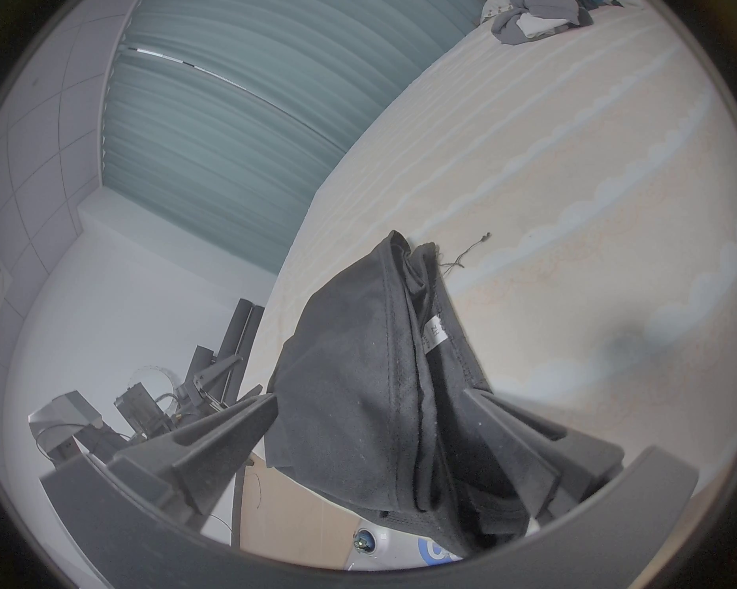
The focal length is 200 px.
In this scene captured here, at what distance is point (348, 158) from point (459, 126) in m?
0.802

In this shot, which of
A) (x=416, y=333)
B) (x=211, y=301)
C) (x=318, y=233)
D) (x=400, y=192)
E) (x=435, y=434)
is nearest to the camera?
(x=435, y=434)

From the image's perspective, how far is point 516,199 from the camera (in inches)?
4.51

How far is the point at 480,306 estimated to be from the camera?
0.110 meters

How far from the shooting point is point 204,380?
0.696ft

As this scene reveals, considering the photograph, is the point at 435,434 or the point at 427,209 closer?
the point at 435,434

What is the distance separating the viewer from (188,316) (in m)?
1.681

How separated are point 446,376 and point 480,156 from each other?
195 mm

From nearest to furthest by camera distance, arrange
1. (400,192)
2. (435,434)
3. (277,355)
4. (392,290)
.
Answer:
(435,434)
(392,290)
(400,192)
(277,355)

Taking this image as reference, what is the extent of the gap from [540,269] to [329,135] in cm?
160.8

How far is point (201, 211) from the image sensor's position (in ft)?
5.262

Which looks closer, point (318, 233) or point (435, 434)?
point (435, 434)

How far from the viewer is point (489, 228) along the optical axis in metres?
0.125

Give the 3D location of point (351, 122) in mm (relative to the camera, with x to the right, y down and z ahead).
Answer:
(-110, -1165, 1137)

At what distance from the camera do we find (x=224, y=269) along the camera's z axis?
1959 mm

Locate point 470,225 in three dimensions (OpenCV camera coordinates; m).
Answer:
(0.077, -0.051, 0.140)

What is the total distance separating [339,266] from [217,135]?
1.803 meters

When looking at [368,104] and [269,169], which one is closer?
[368,104]

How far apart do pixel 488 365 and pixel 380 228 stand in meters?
0.209

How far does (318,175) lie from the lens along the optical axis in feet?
4.693

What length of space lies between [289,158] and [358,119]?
59.0 cm

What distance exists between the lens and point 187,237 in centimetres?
175.2

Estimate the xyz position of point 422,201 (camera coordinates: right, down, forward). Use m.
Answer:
(0.058, -0.099, 0.205)
